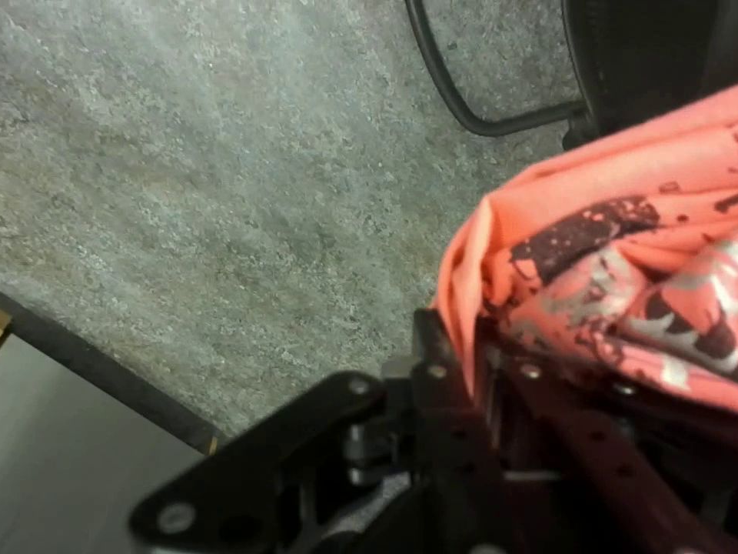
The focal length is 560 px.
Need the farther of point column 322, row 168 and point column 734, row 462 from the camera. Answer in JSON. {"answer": "point column 322, row 168"}
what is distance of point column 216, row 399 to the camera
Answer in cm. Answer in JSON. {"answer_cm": 164.8}
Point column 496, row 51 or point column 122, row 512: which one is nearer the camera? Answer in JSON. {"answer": "point column 496, row 51"}
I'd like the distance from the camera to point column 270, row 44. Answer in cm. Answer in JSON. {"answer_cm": 105.6}
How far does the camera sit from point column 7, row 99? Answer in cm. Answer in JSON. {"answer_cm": 111.4}
